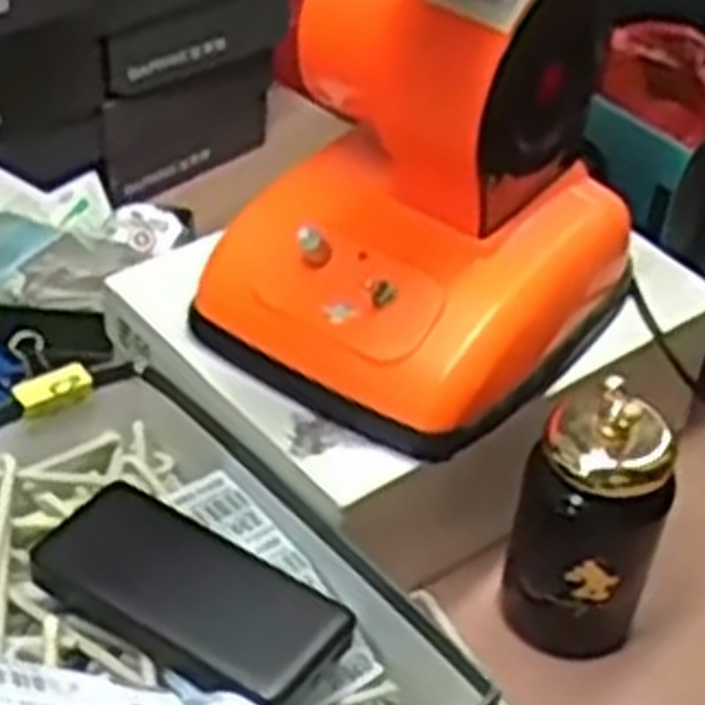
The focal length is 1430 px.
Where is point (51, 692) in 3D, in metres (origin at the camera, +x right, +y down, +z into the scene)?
(-0.128, 0.144, 0.595)

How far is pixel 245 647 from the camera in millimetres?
664

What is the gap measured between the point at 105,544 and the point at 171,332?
5.33 inches

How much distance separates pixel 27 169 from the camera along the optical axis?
0.97m

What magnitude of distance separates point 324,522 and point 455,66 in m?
0.23

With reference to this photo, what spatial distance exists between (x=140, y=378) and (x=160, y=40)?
0.29 meters

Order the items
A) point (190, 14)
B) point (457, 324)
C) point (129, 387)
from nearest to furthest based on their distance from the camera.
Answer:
1. point (457, 324)
2. point (129, 387)
3. point (190, 14)

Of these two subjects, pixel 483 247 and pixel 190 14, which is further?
pixel 190 14

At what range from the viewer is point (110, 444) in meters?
0.83

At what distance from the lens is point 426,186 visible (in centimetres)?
75.4

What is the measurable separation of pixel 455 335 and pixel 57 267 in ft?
0.93

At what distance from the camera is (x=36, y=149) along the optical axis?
98.7 cm

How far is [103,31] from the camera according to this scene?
96.6 centimetres

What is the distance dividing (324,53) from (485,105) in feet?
0.32

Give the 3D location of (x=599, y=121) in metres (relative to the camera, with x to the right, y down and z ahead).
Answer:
(0.156, -0.145, 0.922)

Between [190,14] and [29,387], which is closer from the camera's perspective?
[29,387]

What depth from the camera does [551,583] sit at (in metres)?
0.78

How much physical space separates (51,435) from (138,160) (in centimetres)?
28.9

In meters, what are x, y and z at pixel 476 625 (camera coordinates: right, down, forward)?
(0.070, 0.154, 0.793)

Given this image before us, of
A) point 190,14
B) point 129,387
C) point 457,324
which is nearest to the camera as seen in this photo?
point 457,324

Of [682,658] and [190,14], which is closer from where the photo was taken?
[682,658]

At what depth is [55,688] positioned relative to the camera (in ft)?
1.96

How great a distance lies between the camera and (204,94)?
106.5cm
